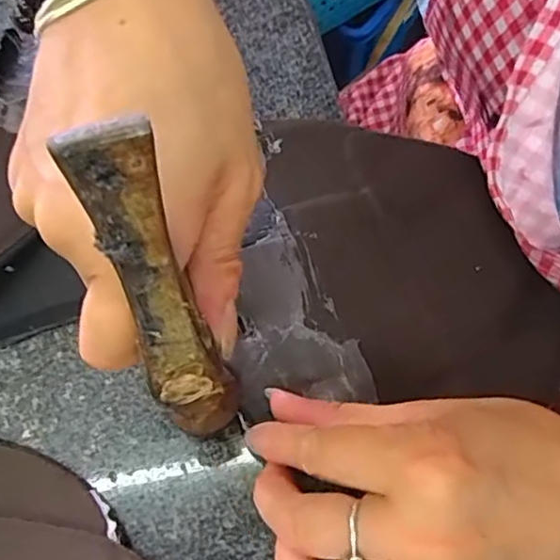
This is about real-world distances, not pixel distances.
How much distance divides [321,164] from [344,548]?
0.175 metres

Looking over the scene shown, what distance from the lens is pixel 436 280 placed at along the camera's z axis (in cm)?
27.5

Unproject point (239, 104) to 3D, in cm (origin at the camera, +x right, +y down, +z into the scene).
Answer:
(-1.2, -5.1, 18.6)

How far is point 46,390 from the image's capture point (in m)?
0.255

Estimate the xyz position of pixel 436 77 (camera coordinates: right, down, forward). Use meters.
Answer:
(0.088, -0.113, 0.359)

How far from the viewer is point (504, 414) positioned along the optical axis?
0.677 ft

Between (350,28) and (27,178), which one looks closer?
(27,178)

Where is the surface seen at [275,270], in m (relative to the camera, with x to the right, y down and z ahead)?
(-0.002, -0.004, 0.268)

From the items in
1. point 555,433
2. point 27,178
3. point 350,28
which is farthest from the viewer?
point 350,28

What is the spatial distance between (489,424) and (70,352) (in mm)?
171

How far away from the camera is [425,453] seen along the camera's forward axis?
18.0 cm

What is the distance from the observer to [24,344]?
262 millimetres

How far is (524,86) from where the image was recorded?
0.211 metres

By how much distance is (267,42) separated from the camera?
33.6cm

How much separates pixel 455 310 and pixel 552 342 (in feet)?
0.142

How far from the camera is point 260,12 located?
0.345 meters

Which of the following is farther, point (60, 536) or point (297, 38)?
point (297, 38)

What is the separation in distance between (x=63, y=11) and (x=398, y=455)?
0.161 metres

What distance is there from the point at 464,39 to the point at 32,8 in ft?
0.521

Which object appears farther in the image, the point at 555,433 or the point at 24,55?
the point at 24,55

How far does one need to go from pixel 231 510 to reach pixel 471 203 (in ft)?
0.588

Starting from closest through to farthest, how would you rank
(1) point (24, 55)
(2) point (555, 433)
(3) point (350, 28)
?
(2) point (555, 433)
(1) point (24, 55)
(3) point (350, 28)

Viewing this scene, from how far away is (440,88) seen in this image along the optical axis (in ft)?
1.162
